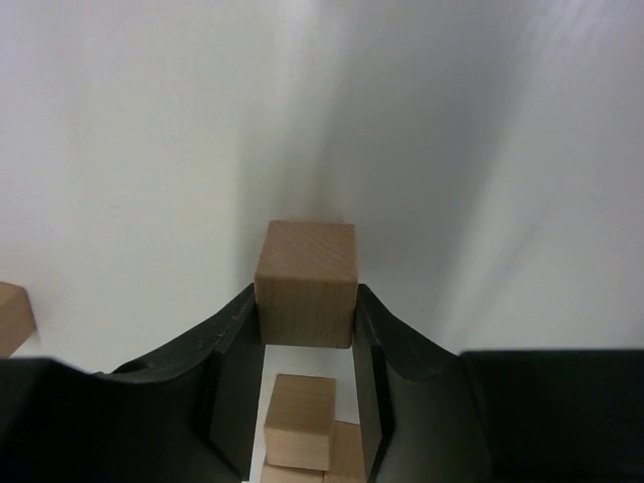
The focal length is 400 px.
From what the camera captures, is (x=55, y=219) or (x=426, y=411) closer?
(x=426, y=411)

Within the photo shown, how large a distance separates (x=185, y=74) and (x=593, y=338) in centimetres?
18.2

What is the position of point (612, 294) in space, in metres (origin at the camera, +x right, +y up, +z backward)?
(0.108, -0.020, -0.147)

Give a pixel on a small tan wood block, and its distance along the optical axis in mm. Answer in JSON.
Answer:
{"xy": [305, 280], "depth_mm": 110}

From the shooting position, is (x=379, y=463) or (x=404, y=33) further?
(x=404, y=33)

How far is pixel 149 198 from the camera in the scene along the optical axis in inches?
5.73

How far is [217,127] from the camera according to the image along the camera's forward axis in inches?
5.05

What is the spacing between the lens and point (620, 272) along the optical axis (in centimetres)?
14.2

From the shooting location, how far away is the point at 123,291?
17.3 centimetres

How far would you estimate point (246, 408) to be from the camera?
10.6 cm

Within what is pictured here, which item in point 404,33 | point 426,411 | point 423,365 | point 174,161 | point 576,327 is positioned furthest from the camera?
point 576,327

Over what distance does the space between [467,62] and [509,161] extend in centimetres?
3.4

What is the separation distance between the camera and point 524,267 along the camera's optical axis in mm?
145

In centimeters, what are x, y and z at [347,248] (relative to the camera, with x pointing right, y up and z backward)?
(0.7, -0.2, -12.3)

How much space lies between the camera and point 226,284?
0.538 feet

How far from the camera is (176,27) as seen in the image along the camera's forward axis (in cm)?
11.3

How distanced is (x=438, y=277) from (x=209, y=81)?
105mm

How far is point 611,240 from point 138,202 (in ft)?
0.56
